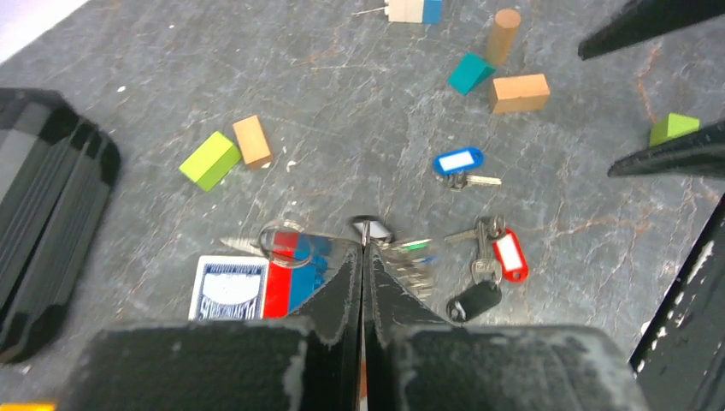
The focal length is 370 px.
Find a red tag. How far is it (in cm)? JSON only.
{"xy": [507, 248], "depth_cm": 31.8}
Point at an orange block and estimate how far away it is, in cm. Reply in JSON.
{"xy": [520, 93], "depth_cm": 34.8}
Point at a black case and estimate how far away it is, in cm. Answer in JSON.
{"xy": [59, 154], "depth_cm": 29.9}
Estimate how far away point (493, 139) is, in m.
0.36
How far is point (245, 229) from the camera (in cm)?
34.2
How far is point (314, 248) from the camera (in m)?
0.30
